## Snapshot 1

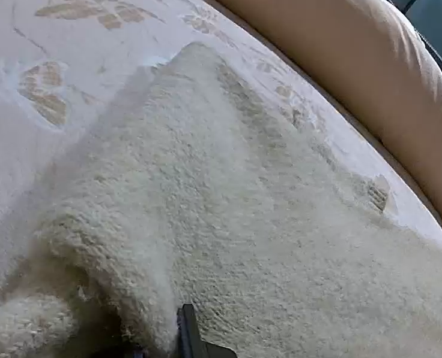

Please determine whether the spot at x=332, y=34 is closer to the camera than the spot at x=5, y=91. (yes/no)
no
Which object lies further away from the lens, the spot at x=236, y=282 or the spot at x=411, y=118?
the spot at x=411, y=118
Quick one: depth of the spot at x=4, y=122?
approx. 12.3 centimetres
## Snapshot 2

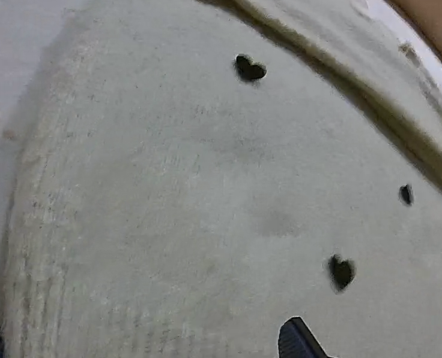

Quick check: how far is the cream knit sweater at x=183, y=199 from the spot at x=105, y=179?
approx. 3.6 centimetres
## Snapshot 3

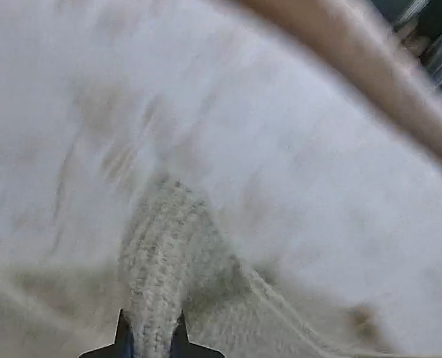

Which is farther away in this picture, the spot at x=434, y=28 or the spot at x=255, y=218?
the spot at x=434, y=28
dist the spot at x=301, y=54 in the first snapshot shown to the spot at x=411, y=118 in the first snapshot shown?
approx. 22.0 centimetres
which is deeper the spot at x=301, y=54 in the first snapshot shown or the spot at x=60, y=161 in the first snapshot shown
the spot at x=301, y=54 in the first snapshot shown
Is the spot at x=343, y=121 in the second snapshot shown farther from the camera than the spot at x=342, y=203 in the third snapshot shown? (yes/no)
no
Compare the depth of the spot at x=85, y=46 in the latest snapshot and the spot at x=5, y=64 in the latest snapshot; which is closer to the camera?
the spot at x=5, y=64 in the latest snapshot
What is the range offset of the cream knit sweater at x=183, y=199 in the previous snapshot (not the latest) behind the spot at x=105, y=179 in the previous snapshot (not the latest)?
approx. 2.1 centimetres
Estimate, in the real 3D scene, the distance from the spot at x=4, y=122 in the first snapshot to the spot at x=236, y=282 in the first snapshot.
approx. 11.0 centimetres
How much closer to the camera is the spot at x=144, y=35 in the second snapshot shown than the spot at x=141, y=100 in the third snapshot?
16.8 centimetres
